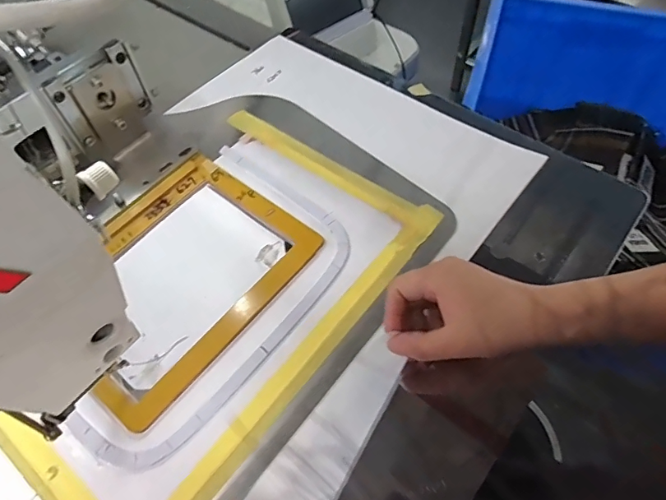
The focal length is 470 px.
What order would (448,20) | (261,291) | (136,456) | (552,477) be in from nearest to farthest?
(136,456) → (261,291) → (552,477) → (448,20)

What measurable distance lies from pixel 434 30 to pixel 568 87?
1.020 meters

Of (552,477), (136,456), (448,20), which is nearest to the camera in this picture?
(136,456)

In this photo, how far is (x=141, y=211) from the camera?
44.2 cm

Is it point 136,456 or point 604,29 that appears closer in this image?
point 136,456

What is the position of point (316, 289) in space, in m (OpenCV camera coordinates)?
(-0.014, 0.033, 0.397)

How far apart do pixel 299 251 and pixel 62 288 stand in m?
0.229

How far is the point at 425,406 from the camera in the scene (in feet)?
1.258

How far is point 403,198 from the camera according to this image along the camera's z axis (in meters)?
0.445

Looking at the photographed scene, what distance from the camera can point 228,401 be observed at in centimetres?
35.3

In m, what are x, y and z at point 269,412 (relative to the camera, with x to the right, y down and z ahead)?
(-0.048, 0.122, 0.354)

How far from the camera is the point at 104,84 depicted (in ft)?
1.391

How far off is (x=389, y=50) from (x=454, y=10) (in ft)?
3.455

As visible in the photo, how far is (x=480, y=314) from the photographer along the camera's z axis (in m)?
0.311

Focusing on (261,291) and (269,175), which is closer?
(261,291)

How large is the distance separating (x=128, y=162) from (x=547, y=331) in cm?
40.7

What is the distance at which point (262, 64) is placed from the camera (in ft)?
1.831

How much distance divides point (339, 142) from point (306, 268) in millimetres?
153

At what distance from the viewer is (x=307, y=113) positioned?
1.663ft

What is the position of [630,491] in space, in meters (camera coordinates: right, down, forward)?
(0.259, 0.210, 0.411)

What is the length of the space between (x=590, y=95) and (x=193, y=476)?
86.5cm

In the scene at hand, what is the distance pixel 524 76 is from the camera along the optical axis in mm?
852

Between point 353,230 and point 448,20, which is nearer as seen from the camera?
point 353,230
